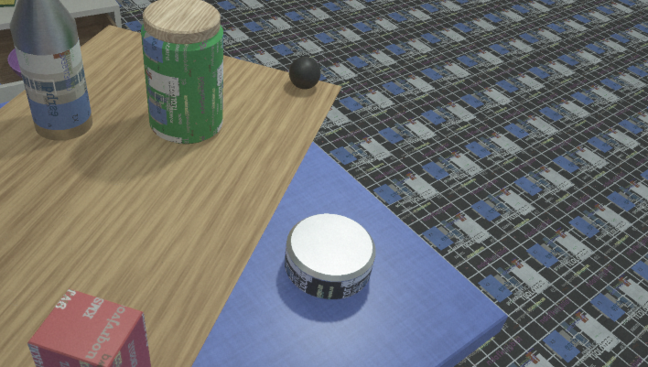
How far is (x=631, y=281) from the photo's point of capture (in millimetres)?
1854

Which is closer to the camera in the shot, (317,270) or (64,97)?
(317,270)

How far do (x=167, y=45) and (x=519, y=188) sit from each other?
173.3 cm

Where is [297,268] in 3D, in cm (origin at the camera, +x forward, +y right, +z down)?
(54.7, -2.4, 7.7)

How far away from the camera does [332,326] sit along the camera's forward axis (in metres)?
0.541

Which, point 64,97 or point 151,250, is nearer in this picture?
point 151,250

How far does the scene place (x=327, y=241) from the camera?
0.569 metres

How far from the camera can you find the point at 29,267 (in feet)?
1.799

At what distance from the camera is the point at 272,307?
0.548m

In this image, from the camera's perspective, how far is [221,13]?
282.4cm

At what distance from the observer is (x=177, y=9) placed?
0.638 metres

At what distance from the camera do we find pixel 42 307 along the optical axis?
20.45 inches

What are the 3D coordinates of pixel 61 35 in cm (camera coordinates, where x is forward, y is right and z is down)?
(60.7, -26.5, -15.0)

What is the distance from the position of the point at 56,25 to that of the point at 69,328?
0.398 metres

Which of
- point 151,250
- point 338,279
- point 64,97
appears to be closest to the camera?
point 338,279

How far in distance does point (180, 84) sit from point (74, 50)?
0.115 meters

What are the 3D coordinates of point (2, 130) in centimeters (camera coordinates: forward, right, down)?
(68.3, -36.6, -6.0)

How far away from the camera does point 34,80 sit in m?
0.630

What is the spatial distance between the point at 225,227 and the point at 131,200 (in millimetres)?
104

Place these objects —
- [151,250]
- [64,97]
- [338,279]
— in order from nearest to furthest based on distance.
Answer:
1. [338,279]
2. [151,250]
3. [64,97]

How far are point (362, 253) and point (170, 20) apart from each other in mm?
308

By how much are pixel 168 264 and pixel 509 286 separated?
55.59 inches
